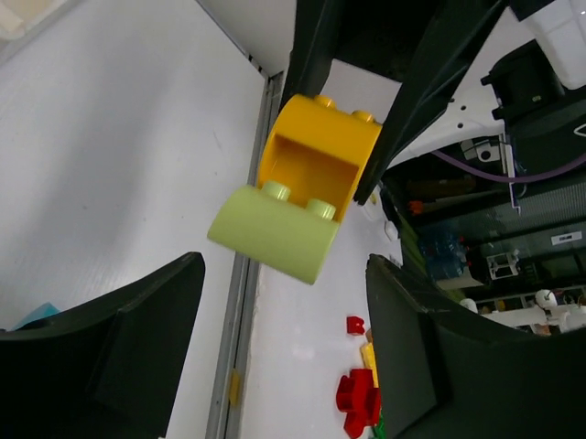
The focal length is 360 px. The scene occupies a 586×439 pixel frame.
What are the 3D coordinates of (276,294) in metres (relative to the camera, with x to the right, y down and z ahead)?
(-0.023, 0.104, 0.525)

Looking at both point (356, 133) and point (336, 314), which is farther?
point (336, 314)

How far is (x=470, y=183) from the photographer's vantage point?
155.83 inches

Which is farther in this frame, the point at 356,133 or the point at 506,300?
the point at 506,300

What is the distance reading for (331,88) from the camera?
0.780m

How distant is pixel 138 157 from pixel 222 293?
0.187 meters

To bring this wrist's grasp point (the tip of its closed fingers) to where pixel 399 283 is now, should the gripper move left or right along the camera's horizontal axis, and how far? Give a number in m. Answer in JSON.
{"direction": "right", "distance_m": 0.037}

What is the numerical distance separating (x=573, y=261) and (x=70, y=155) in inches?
200.78

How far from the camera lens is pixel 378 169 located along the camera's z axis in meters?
0.134

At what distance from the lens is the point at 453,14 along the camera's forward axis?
119 millimetres

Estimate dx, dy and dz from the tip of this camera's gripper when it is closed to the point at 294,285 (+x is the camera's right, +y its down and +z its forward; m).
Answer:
(0.008, 0.083, 0.422)

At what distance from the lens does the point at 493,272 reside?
4.202 m

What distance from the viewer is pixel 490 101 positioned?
0.428 m

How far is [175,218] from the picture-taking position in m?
0.419

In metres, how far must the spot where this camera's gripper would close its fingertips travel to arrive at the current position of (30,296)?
0.242

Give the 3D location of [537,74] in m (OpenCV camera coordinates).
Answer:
(0.277, -0.169, 0.404)

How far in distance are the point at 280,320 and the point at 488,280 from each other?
4.393 meters

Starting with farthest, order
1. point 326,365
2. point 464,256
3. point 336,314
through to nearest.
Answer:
1. point 464,256
2. point 336,314
3. point 326,365

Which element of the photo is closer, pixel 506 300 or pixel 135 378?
pixel 135 378

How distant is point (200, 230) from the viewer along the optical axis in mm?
447

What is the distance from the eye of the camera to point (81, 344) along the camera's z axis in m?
0.066

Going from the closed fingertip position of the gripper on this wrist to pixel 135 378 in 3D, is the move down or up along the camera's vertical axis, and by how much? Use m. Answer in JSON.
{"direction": "down", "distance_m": 0.021}

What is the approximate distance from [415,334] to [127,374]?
0.217ft

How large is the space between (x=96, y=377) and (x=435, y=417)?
0.223 feet

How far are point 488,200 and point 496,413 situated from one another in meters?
4.451

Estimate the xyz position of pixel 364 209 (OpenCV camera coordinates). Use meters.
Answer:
(0.184, -0.033, 0.922)

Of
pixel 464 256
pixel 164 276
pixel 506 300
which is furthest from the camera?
pixel 506 300
